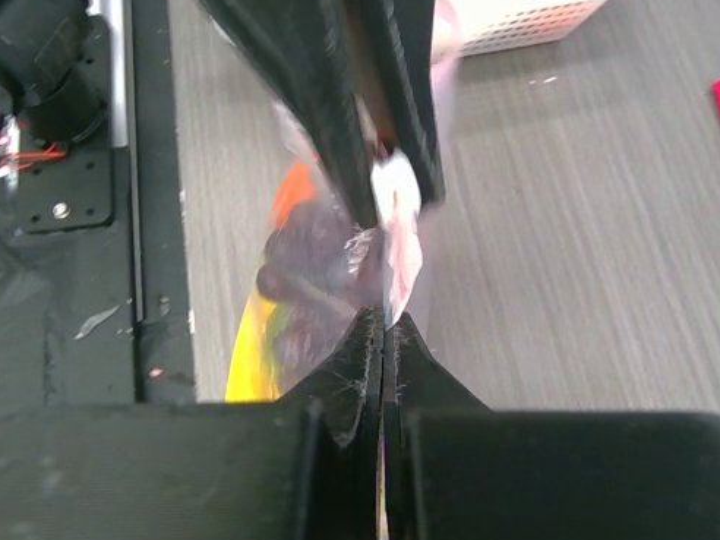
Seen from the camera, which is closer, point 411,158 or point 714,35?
point 411,158

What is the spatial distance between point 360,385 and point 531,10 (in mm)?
430

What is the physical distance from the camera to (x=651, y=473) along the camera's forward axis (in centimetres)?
3.2

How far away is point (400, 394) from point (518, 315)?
0.37 meters

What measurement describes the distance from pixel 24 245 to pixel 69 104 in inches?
4.38

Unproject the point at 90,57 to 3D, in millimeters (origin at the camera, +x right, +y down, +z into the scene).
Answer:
(-229, -181, 494)

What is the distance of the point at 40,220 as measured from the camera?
1.463 ft

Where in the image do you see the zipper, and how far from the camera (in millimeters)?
(397,221), 134 millimeters

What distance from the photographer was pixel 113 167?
0.47 meters

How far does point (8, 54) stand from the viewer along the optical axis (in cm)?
34.8

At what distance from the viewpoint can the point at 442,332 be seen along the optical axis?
434mm

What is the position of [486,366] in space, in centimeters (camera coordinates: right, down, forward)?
(9.6, 7.2, 42.8)

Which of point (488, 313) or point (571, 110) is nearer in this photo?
point (488, 313)

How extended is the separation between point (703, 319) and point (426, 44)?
0.43 m

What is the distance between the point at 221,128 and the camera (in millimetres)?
485

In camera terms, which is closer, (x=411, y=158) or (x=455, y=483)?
(x=455, y=483)

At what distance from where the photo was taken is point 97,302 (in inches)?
17.09

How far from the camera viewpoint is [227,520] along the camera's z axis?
0.106ft
